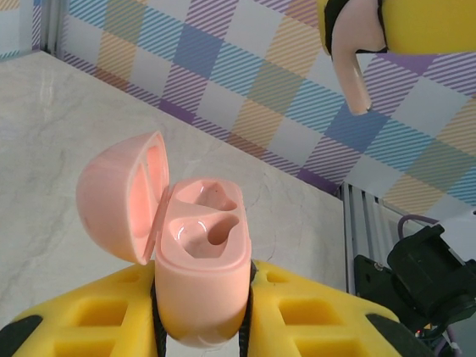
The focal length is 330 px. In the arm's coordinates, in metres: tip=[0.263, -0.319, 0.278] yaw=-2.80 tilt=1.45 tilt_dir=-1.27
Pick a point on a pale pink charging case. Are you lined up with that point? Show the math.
Pale pink charging case: pixel (203, 276)
Going straight down, the gripper lands at: (203, 280)
Gap right in the picture ≈ -0.009 m
Gap up in the picture ≈ -0.019 m
Picture right, in the arm's axes = (cos(yaw), sin(yaw)) = (cos(-2.80), sin(-2.80)) = (-0.942, -0.335)
Picture up, in the arm's axes = (-sin(yaw), cos(yaw)) = (0.335, -0.942)
Move = gap right · picture right + gap up · picture up = -0.009 · (-0.942, -0.335) + (-0.019) · (0.335, -0.942) = (0.002, 0.021) m
New position = tip + move = (0.263, -0.319) + (0.002, 0.021) = (0.265, -0.298) m
Length of the move = √(0.002² + 0.021²) = 0.021 m
Lined up (within 0.02 m)? 0.021 ≥ 0.02, so no
